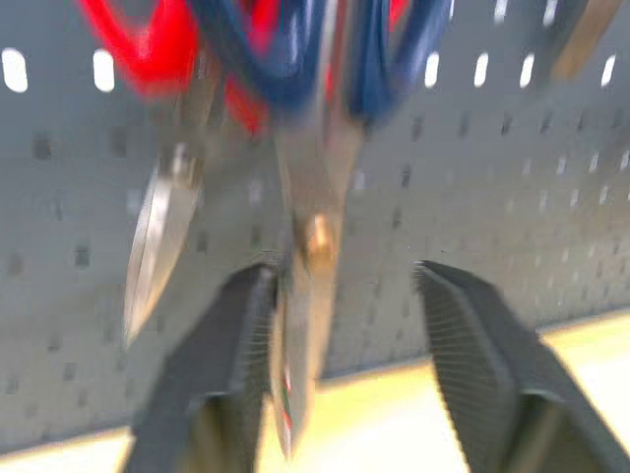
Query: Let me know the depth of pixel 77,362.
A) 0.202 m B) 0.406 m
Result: A)
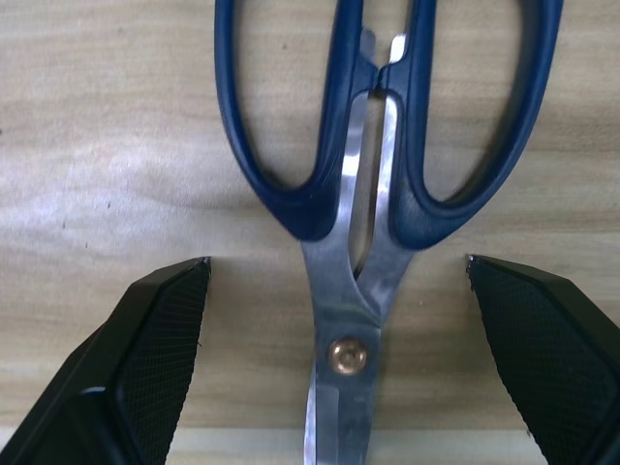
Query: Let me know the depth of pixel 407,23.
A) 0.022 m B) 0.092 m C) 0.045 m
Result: B)
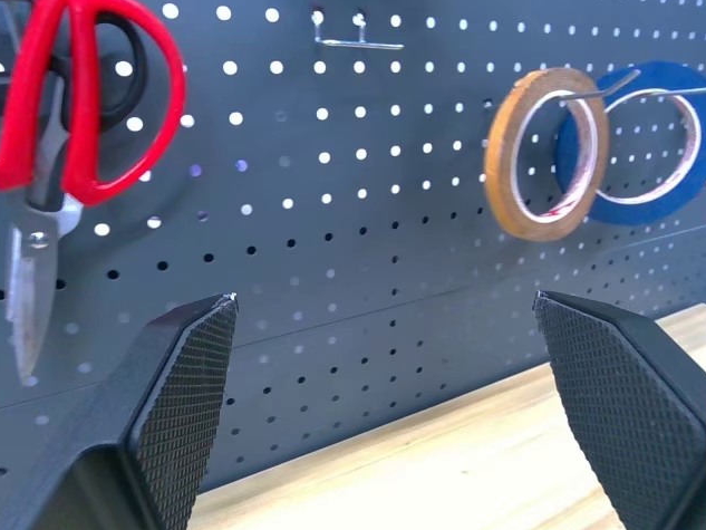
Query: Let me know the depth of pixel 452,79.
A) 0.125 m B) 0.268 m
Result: B)
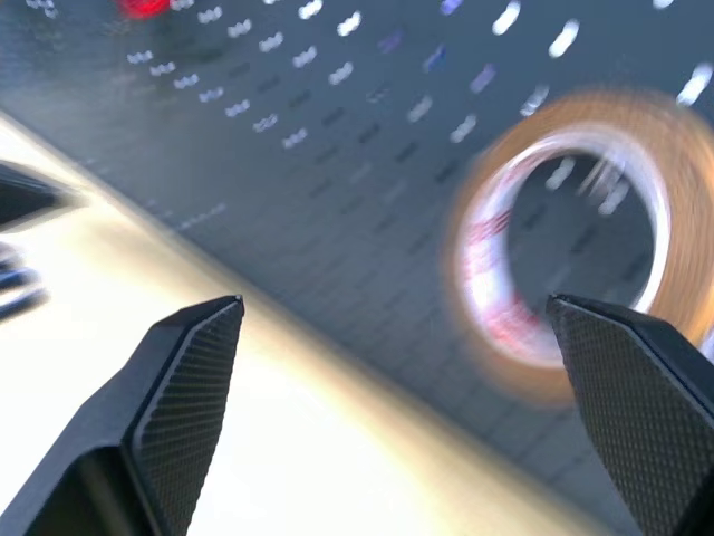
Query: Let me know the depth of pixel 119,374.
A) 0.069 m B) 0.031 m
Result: A)
